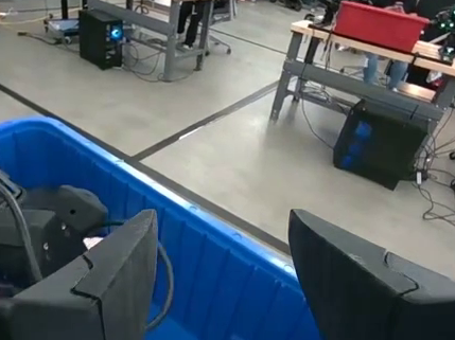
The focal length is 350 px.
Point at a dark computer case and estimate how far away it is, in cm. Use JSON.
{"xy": [100, 27], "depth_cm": 351.8}
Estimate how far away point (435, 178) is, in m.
2.72
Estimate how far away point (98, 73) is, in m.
3.59
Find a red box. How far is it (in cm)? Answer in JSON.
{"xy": [373, 24], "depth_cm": 237.3}
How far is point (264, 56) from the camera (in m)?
4.79
